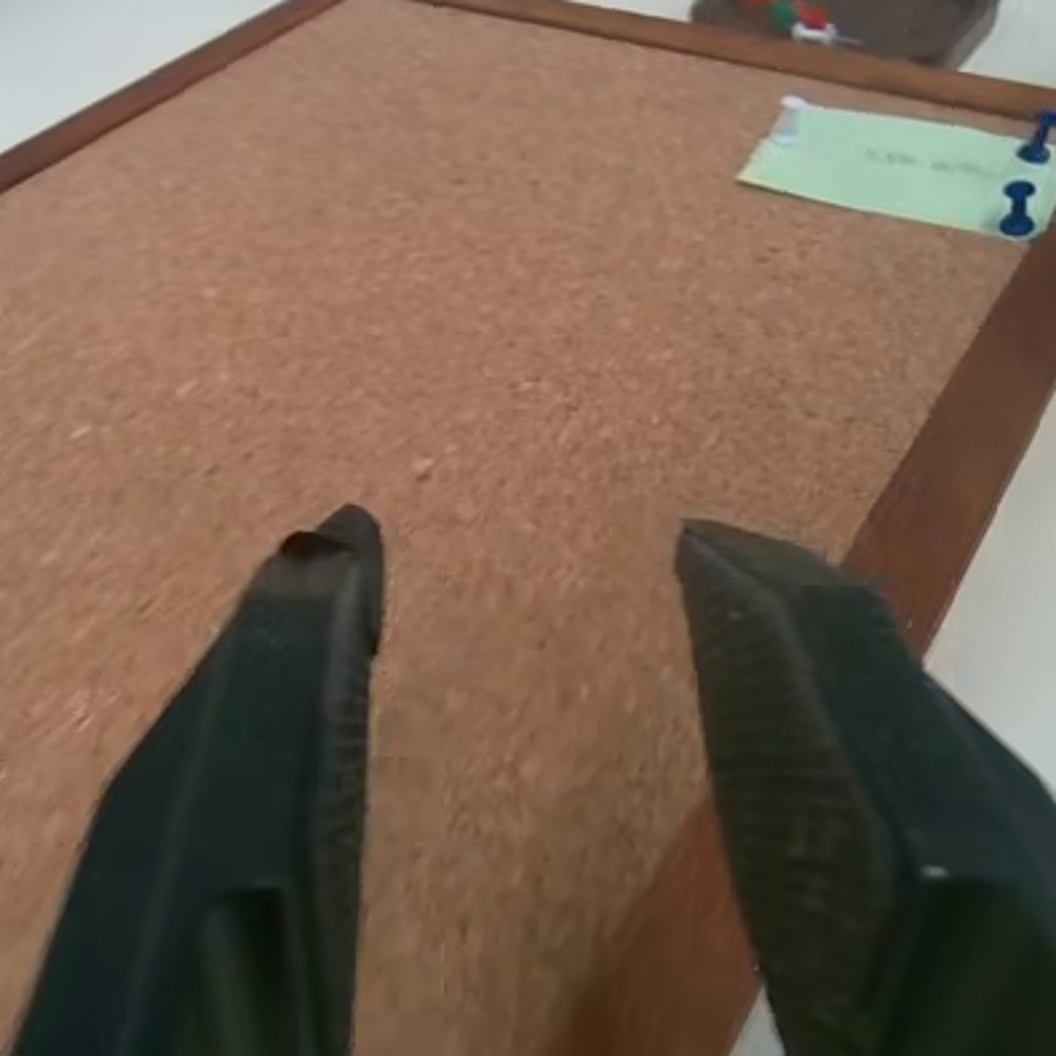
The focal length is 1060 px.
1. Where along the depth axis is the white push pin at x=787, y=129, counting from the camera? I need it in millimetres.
That's 296 mm.
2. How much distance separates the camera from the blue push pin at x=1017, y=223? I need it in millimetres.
249 mm, roughly.
